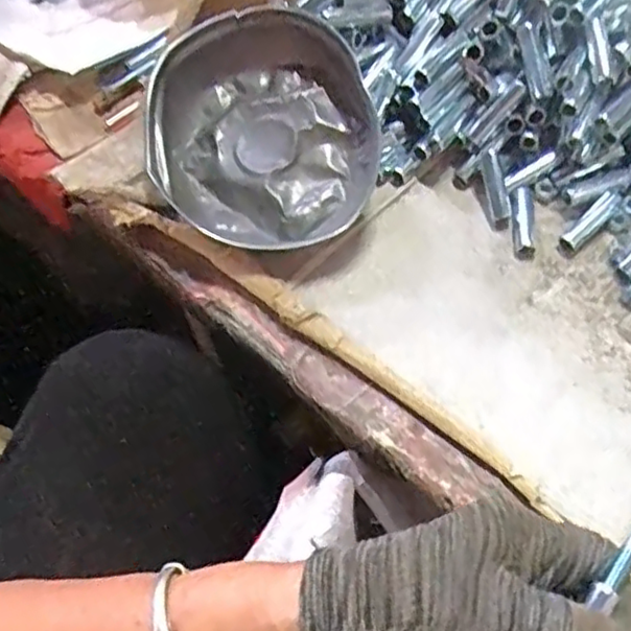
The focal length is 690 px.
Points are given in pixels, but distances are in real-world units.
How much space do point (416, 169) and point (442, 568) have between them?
0.866ft

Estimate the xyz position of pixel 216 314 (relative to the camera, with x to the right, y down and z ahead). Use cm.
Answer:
(-5.7, 0.0, 39.8)

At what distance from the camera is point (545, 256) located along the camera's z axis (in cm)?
39.9

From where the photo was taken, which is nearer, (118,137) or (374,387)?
(374,387)

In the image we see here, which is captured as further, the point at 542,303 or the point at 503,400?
the point at 542,303

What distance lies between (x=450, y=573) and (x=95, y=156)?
33.0cm

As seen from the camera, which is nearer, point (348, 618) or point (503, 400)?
point (348, 618)

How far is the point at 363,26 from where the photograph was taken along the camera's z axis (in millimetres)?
428

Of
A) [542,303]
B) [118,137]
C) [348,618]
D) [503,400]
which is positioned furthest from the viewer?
[118,137]

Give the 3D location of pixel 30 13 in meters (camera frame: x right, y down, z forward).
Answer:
(-0.221, -0.235, 0.542)

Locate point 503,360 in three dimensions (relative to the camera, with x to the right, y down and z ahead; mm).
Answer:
(98, 24, 358)

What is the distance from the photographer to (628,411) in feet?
1.137

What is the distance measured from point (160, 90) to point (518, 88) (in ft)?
0.697

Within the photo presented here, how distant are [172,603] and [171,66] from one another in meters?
0.297

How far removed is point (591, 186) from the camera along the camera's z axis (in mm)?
404

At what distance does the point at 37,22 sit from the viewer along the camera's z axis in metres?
0.553

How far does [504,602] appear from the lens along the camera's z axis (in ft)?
0.776

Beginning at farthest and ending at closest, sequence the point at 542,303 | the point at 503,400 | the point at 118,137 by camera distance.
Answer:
1. the point at 118,137
2. the point at 542,303
3. the point at 503,400

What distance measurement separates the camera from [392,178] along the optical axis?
430mm

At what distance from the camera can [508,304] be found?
38.3 cm

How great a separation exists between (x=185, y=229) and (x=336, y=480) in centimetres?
16.6

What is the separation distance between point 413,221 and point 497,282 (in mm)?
65

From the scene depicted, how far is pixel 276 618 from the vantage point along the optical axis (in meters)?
0.253
